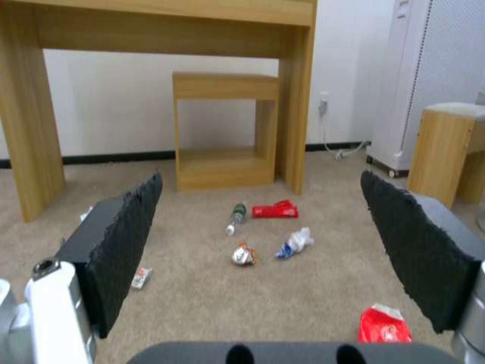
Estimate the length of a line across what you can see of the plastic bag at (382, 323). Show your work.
Actual span: about 12.5 cm
Edge pixels: (360, 323), (405, 323)
Span in the image = 405 - 360 = 45 px
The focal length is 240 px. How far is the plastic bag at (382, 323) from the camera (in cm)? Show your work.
Distance from the camera = focal length * actual span / span in the image = 240 * 12.5 / 45 = 66.7 cm
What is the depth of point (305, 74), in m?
1.240
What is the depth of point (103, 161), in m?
1.670
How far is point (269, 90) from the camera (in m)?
1.369
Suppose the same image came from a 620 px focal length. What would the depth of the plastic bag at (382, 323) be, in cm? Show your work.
Distance from the camera = focal length * actual span / span in the image = 620 * 12.5 / 45 = 172.2 cm
